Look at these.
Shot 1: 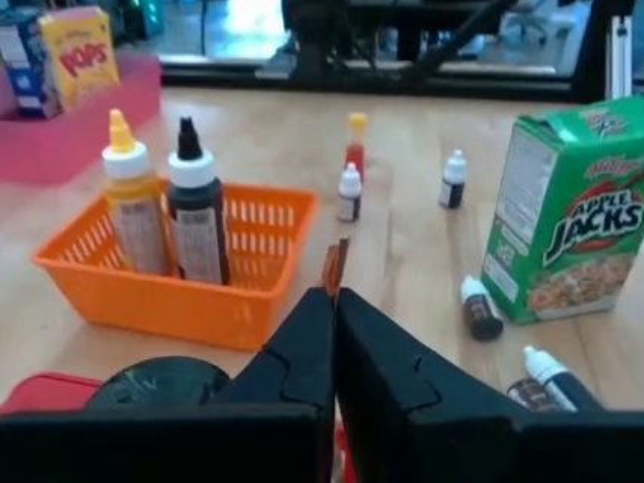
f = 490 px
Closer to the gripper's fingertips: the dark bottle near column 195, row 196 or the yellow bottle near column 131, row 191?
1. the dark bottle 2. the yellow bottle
1. the dark bottle
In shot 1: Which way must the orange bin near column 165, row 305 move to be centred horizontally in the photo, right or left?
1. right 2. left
1. right
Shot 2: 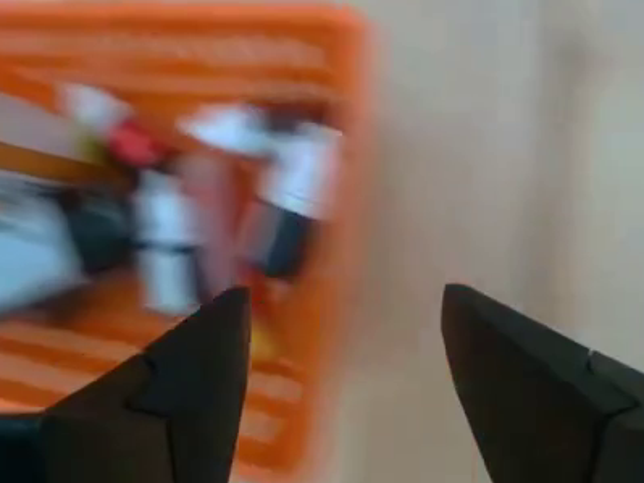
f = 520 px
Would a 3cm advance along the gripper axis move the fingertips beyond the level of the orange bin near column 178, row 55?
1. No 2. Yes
1. No
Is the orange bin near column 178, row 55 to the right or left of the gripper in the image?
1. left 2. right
1. left
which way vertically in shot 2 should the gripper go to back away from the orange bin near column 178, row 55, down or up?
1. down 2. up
1. down
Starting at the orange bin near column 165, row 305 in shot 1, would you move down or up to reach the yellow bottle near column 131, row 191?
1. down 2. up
2. up
